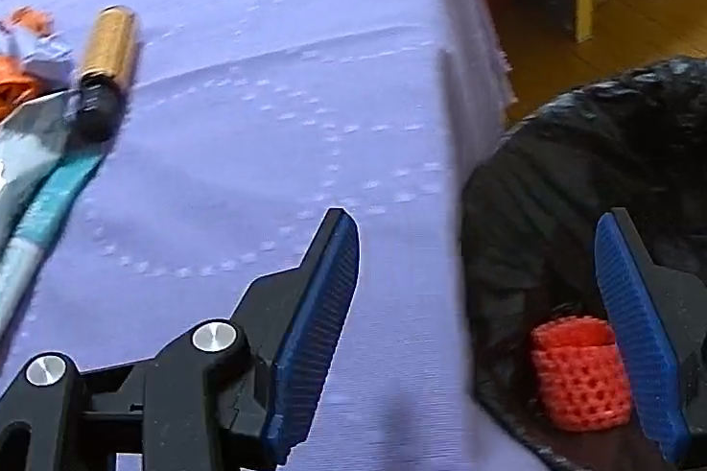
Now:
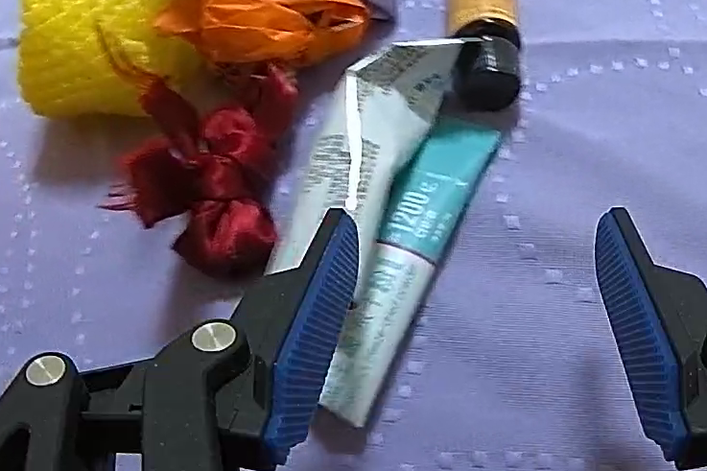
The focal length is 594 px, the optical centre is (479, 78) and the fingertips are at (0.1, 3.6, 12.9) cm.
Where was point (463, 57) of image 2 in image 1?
[77, 104]
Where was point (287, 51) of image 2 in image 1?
out of view
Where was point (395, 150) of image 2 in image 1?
[18, 178]
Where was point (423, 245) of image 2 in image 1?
[33, 237]
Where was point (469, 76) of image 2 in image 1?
[78, 117]
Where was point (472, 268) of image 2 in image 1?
[66, 251]
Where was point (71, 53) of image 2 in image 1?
out of view
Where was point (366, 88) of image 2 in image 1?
[6, 137]
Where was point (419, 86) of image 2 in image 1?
[48, 130]
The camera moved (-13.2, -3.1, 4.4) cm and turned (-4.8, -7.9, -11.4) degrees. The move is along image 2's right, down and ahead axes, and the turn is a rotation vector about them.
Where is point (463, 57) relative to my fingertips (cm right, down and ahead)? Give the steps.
Same point in image 1: (77, 104)
Lens distortion: too large to triangulate
Depth by eye ≈ 18.3 cm
Right of the camera = (x - centre x) * depth / focal length = (463 - 479) * 18.3 / 594 = -0.5 cm
Down from the camera = (y - centre y) * depth / focal length = (57 - 78) * 18.3 / 594 = -0.6 cm
Offset = (right, down, depth) - fingertips = (-0.5, -0.6, 18.3) - (0.1, 3.6, 12.9) = (-0.6, -4.2, 5.4) cm
Between the fingers? no
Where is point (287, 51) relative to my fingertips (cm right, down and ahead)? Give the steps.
Same point in image 1: out of view, so can't triangulate
Depth by eye ≈ 17.9 cm
Right of the camera ≈ -6.0 cm
Down from the camera ≈ -0.8 cm
Offset = (right, down, depth) - fingertips = (-6.0, -0.8, 17.9) - (0.1, 3.6, 12.9) = (-6.1, -4.4, 5.0) cm
Between the fingers? no
